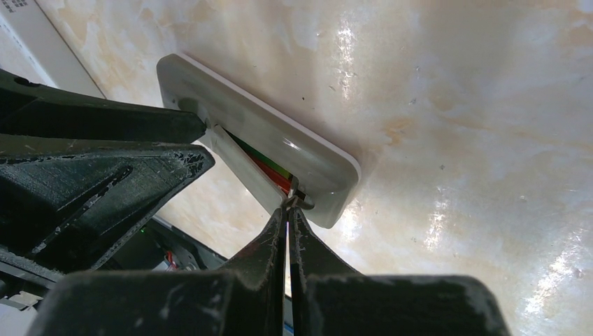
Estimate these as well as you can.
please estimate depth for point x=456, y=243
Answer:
From the lens, point x=456, y=243 is about 14.0 centimetres away.
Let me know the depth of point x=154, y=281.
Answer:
Looking through the camera, point x=154, y=281 is about 3.3 centimetres away.
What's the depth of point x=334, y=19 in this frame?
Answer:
Point x=334, y=19 has a depth from the camera of 11.4 centimetres.
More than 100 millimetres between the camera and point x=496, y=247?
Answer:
Yes
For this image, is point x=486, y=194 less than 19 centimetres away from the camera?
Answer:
Yes
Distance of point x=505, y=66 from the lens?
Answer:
The distance between the lens and point x=505, y=66 is 9.1 centimetres.
